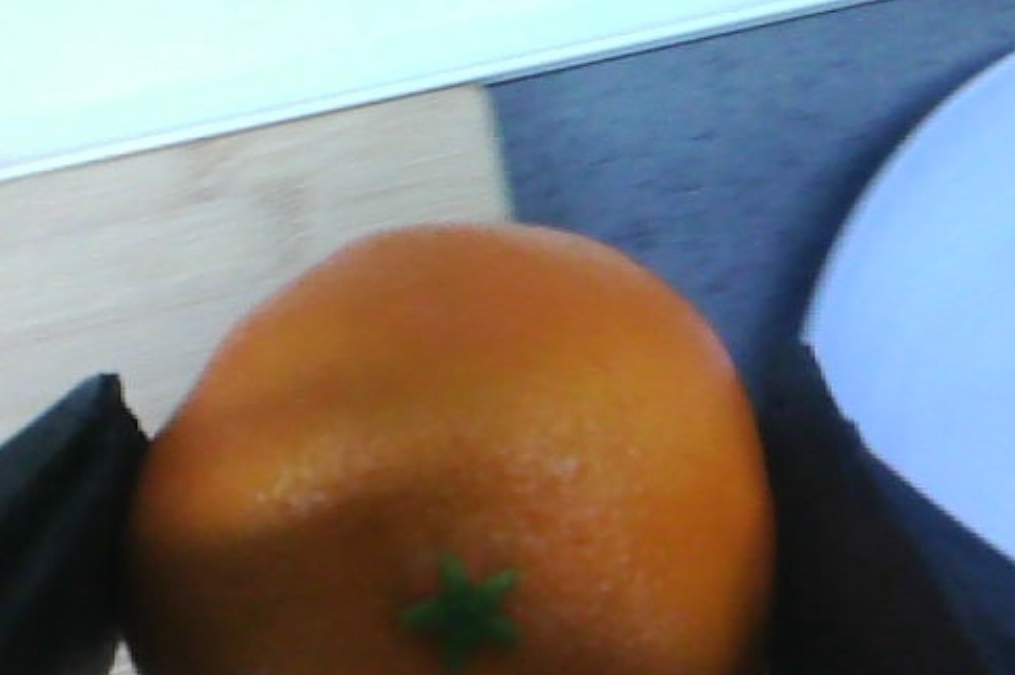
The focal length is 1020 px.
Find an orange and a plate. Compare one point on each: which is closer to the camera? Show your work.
Orange: pixel (451, 538), depth ≈ 8.6 cm
Plate: pixel (974, 319), depth ≈ 24.8 cm
Depths: 8.6 < 24.8
Closer to the camera: orange
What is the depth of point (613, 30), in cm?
26.0
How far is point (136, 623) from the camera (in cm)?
9.7
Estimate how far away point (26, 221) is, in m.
0.228
